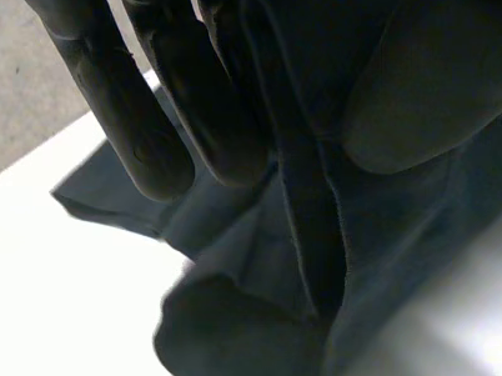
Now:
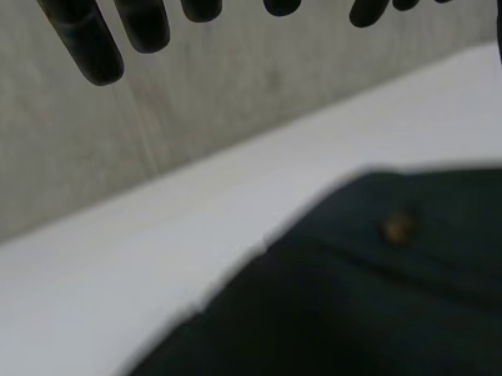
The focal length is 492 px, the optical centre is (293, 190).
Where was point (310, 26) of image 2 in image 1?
out of view
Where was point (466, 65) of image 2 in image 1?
out of view
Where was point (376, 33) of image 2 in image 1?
out of view
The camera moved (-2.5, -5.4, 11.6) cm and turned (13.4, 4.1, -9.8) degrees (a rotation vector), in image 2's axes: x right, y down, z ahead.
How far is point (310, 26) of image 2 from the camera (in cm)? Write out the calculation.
Match in image 1: out of view, so can't triangulate
Depth by eye ≈ 73.7 cm
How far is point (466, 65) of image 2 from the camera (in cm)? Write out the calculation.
Match in image 1: out of view, so can't triangulate
Depth by eye ≈ 82.1 cm
